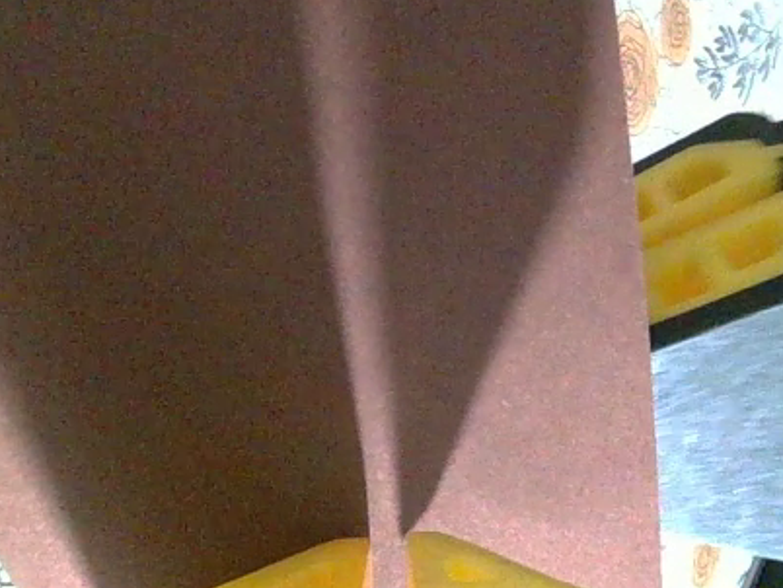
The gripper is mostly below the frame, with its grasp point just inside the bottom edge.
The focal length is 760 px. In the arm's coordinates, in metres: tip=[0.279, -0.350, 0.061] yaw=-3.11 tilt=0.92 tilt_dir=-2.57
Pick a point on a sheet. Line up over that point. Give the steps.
Sheet: at (135, 180)
Where the gripper would land: (317, 548)
Error right in the image ≈ -0.023 m
Error up in the image ≈ 0.048 m
Image right, in the arm's axes = (cos(yaw), sin(yaw)) = (cos(-3.11), sin(-3.11)) = (-1.000, -0.032)
Image up, in the arm's axes = (-sin(yaw), cos(yaw)) = (0.032, -1.000)
Move = error right * image right + error up * image up = -0.023 * (-1.000, -0.032) + 0.048 * (0.032, -1.000) = (0.025, -0.047) m
Target = tip + move = (0.279, -0.350) + (0.025, -0.047) = (0.304, -0.397) m
Length of the move = sqrt(0.025^2 + (-0.047)^2) = 0.053 m
Lined up before moving (within 0.02 m)? 0.053 >= 0.02, so no
